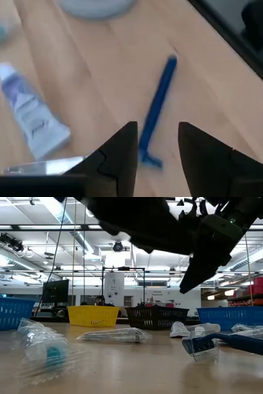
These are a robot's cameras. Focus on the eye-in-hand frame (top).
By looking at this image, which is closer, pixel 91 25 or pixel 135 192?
pixel 135 192

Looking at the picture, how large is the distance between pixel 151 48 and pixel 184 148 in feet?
0.563

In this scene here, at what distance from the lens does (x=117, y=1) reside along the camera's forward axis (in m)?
0.253

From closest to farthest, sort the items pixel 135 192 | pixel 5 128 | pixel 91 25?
pixel 135 192
pixel 5 128
pixel 91 25

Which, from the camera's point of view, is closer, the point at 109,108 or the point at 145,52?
the point at 109,108

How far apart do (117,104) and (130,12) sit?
0.413 ft

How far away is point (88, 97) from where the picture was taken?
0.727ft

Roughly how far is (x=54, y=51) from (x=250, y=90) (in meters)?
0.210

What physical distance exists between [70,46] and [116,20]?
6.3 centimetres

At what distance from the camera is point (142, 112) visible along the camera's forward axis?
0.211 m

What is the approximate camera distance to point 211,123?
0.202m

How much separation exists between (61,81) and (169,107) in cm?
11.2

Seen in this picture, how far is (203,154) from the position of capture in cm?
7.4

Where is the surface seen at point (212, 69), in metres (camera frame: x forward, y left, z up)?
(0.230, -0.085, 0.030)

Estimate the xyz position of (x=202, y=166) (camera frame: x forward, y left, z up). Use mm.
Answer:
(75, -24, -23)

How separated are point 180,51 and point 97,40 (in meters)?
0.093

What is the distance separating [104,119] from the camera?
210 mm

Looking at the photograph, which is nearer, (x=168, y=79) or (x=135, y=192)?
(x=135, y=192)

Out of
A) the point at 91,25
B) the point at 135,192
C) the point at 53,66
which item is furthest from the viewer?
the point at 91,25

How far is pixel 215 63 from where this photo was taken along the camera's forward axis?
0.765 feet

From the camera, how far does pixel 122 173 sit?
0.066m

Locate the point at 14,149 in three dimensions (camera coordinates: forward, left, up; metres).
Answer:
(0.201, 0.103, -0.045)

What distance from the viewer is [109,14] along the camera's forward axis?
264mm
